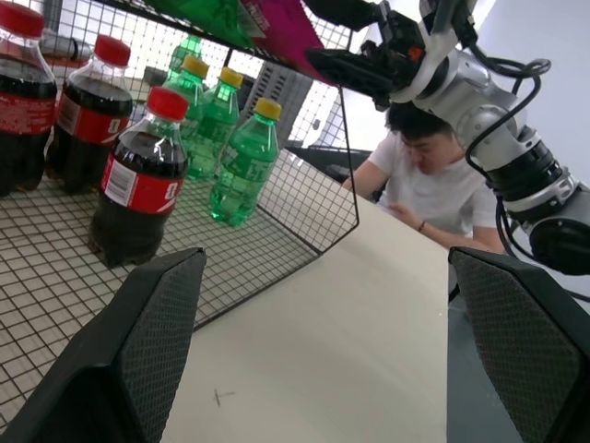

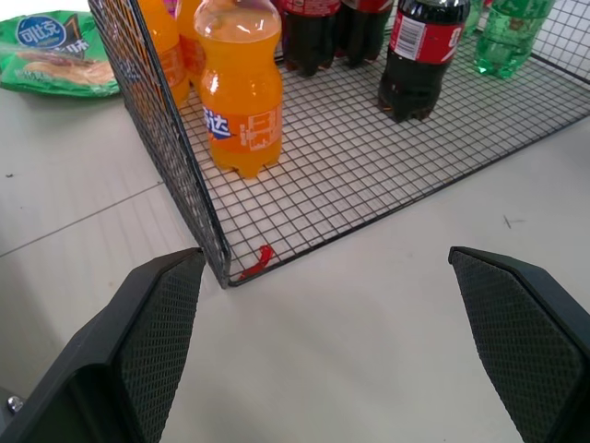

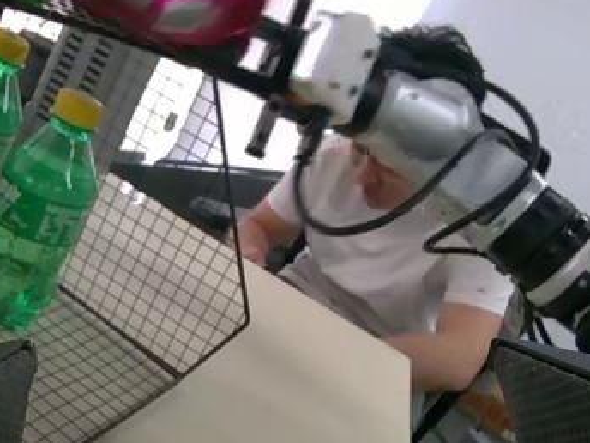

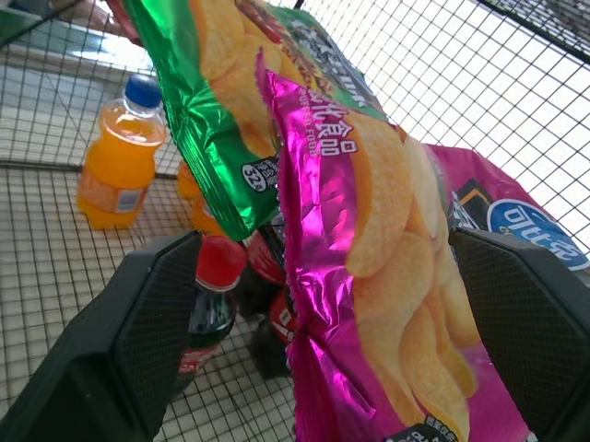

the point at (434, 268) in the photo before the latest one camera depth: 43.7 inches
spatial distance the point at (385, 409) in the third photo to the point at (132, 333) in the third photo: 10.8 inches
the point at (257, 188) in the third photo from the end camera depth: 12.1 inches
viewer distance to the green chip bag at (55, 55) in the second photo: 14.9 inches
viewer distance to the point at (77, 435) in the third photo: 14.3 inches
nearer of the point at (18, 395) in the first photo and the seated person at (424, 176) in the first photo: the point at (18, 395) in the first photo
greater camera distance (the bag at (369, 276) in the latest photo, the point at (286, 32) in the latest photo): the point at (286, 32) in the latest photo
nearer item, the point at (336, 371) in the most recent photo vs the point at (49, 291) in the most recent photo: the point at (336, 371) in the most recent photo
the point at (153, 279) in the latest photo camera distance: 2.8 inches
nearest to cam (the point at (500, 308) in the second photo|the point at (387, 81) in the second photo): the point at (500, 308) in the second photo
